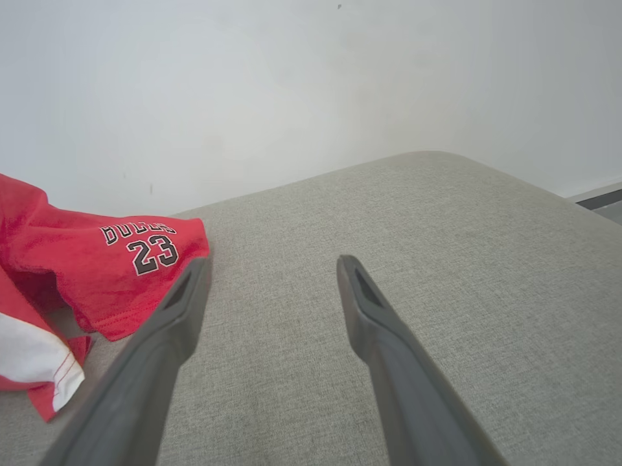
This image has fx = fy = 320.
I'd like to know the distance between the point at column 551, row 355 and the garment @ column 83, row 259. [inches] approximately 11.9 inches
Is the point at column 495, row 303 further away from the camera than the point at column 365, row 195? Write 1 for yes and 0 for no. 0
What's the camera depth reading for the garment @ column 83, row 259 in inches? approximately 8.6 inches
